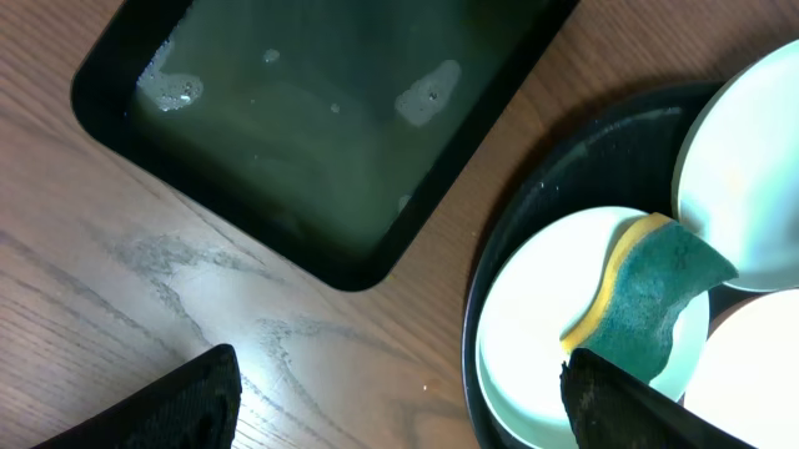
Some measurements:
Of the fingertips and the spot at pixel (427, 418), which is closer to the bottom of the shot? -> the spot at pixel (427, 418)
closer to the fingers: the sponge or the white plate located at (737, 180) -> the sponge
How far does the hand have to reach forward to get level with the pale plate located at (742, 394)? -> ~16.9 centimetres
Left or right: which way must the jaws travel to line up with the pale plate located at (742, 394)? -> right
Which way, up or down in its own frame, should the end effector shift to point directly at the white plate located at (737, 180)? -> down
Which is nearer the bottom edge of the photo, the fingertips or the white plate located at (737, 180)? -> the fingertips
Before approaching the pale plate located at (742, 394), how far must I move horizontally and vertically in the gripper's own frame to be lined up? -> 28.4 centimetres right, 20.3 centimetres down
